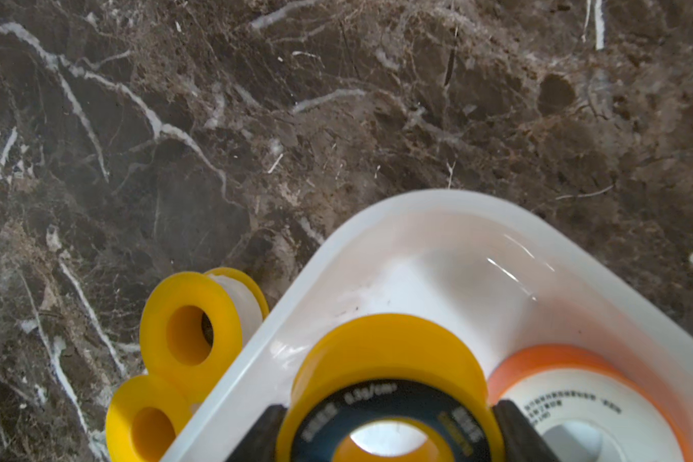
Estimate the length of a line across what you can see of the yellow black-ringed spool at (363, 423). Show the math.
Actual size: about 4.7 cm
Edge pixels: (283, 423), (496, 423)
Size in the image = 496 - 283 = 213 px
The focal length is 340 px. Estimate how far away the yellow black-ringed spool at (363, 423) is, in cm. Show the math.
Depth = focal length * actual size / size in the image = 340 * 4.7 / 213 = 7.5 cm
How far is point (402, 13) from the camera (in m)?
0.171
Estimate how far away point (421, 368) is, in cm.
7.3
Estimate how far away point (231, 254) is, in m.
0.190
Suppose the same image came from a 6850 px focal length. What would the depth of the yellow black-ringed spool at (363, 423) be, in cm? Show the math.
Depth = focal length * actual size / size in the image = 6850 * 4.7 / 213 = 151.2 cm
